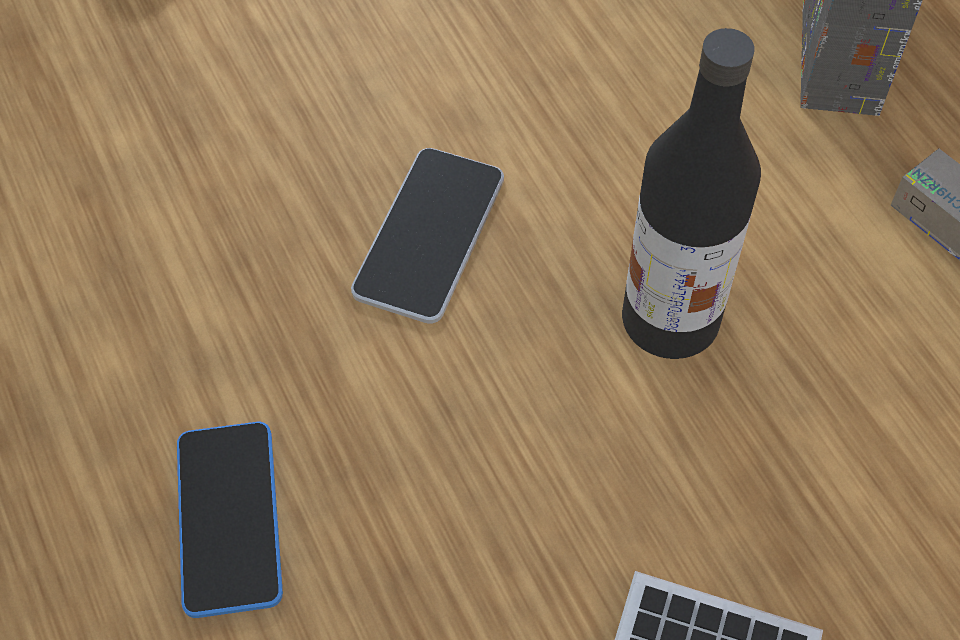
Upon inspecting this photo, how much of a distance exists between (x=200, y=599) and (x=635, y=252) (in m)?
0.39

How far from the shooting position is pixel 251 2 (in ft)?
4.02

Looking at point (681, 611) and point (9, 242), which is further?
point (9, 242)

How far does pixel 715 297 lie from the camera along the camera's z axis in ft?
3.17

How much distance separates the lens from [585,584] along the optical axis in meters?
0.94

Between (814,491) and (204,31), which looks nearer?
(814,491)

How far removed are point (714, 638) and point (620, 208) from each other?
0.37m

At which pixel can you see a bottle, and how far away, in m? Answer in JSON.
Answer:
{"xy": [694, 210], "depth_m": 0.869}

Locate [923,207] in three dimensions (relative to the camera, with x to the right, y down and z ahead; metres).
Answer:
(0.349, -0.089, 1.069)

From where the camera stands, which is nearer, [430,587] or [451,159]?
[430,587]

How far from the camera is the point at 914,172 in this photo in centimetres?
106.9

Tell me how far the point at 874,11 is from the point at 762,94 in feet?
0.45

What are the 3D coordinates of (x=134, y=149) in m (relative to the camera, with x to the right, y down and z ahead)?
(-0.290, -0.143, 1.138)

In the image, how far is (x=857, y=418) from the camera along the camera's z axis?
1.00 metres

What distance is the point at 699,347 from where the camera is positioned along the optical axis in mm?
1023

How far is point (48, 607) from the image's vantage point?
0.93 m

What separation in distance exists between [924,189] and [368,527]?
0.50 meters

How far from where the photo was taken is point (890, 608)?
0.93 meters
